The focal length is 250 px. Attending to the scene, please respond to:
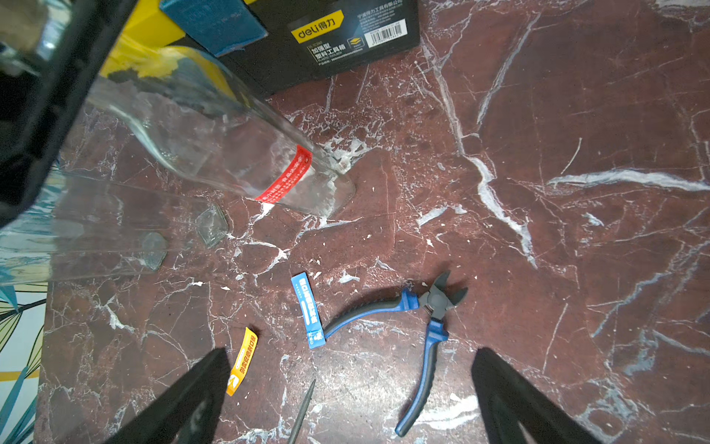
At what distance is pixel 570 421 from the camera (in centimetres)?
6.2

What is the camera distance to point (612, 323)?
0.206 m

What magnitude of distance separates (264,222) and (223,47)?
18.6cm

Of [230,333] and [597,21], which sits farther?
[230,333]

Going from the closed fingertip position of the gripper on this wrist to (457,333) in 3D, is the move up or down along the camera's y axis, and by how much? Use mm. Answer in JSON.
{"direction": "down", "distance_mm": 54}

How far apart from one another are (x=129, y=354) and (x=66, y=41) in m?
0.492

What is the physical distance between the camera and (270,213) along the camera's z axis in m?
0.335

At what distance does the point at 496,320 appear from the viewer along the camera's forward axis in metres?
0.234

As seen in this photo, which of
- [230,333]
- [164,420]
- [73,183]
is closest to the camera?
[164,420]

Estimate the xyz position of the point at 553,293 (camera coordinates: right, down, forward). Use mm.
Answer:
(183, 62, 222)

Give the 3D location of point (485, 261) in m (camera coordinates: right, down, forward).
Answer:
(0.133, 0.038, 0.242)

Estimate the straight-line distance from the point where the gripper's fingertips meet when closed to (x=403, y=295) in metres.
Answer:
0.160

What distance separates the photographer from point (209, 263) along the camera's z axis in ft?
1.193

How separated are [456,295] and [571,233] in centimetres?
11.3

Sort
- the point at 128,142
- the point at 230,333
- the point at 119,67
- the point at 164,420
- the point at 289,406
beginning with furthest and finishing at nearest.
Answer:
the point at 128,142 → the point at 230,333 → the point at 289,406 → the point at 119,67 → the point at 164,420

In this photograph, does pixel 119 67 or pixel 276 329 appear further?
pixel 276 329

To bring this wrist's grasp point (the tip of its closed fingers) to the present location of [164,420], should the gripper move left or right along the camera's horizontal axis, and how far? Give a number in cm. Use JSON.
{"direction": "left", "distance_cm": 4.8}

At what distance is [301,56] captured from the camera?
28.0cm

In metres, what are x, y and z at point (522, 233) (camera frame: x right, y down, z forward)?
(0.164, 0.013, 0.234)

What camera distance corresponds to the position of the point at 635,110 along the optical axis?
8.46 inches

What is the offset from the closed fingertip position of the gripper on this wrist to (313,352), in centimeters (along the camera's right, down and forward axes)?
(-4.2, 9.6, 19.9)

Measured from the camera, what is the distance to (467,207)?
0.253 meters

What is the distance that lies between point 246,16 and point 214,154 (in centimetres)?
15.4

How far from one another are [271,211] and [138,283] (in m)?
0.278

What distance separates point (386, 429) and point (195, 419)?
0.802 feet

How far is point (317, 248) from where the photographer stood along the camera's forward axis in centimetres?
30.5

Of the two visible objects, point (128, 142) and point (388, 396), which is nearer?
point (388, 396)
